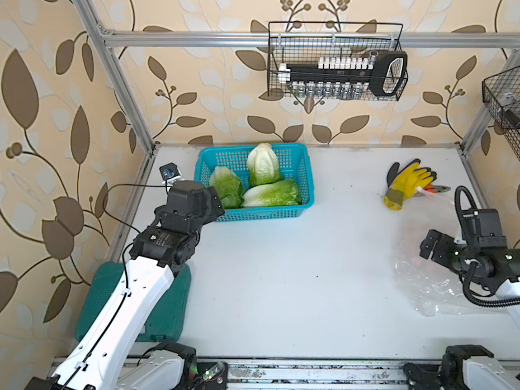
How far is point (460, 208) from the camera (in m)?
0.615
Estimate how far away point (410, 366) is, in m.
0.762
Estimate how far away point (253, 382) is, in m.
0.762
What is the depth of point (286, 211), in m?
0.977
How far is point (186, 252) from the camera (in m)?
0.547
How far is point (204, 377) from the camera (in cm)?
74.0
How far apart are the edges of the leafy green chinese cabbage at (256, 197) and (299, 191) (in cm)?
12.9
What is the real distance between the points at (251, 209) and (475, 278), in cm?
61.4
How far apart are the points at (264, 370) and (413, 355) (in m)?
0.354
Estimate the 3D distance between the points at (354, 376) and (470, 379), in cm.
24.6
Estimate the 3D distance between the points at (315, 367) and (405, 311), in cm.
26.4
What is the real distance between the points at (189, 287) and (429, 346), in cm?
62.9
